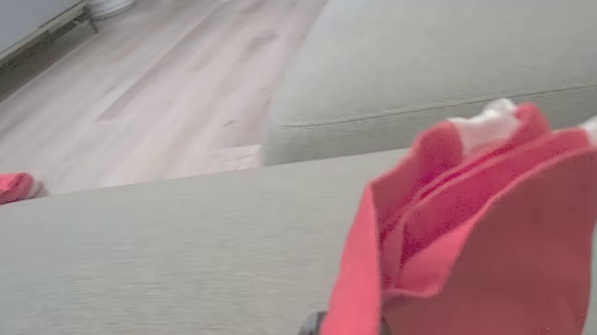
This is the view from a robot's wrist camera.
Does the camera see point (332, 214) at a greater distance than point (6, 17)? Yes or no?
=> No.
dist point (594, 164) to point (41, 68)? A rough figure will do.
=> 3.0 m.
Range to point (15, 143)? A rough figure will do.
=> 1.9 m.
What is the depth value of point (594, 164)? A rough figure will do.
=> 0.1 m.
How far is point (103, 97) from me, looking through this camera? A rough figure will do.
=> 2.0 m.
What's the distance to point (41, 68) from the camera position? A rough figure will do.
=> 2.8 m.
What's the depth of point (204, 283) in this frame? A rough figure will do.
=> 0.3 m.
